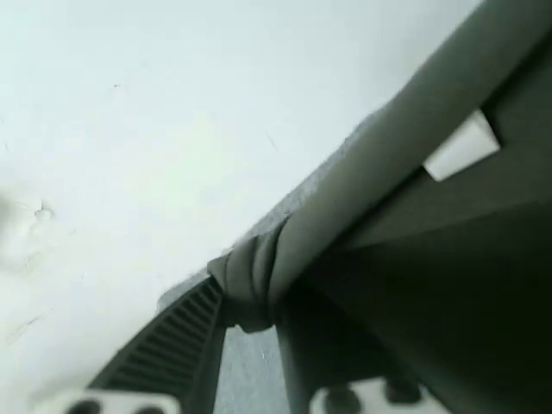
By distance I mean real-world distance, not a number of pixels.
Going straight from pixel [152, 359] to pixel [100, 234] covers 13.1 in.
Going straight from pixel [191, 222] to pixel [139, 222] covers 1.9 in.
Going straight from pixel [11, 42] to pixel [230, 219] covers 8.9 in.
